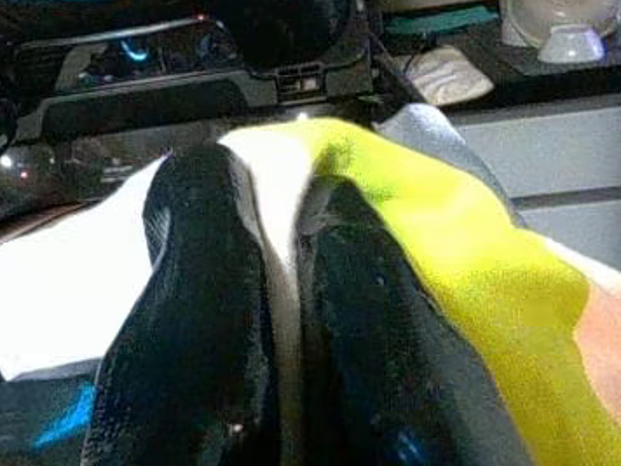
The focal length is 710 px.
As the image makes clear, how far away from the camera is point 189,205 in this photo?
0.079 m

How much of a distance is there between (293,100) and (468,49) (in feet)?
1.789

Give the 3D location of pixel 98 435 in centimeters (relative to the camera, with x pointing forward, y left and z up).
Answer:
(5.9, 1.8, -1.7)

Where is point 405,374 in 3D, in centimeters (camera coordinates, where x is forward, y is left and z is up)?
(6.4, -0.8, -1.2)

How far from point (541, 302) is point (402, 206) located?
24mm

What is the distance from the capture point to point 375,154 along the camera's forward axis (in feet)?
0.374

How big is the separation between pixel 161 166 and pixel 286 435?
0.039 m

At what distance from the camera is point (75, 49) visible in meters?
0.695

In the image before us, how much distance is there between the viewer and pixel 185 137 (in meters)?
0.708

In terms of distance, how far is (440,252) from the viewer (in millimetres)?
107

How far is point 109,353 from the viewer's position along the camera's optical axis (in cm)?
6.4

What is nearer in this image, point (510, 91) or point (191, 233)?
point (191, 233)

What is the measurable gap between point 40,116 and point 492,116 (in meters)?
0.561

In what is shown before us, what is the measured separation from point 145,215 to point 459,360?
4.1 cm

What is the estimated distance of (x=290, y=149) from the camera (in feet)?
0.323

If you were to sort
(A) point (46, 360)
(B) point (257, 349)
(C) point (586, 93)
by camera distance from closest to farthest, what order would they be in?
(B) point (257, 349) → (A) point (46, 360) → (C) point (586, 93)

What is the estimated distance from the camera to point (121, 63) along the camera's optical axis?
2.298 feet

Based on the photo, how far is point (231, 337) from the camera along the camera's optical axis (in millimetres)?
62

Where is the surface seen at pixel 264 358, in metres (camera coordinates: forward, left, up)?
(0.062, 0.004, -0.011)

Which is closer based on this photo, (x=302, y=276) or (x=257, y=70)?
(x=302, y=276)

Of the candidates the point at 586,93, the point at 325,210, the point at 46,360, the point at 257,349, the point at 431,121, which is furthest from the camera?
the point at 586,93

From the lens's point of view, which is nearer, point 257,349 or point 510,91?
point 257,349
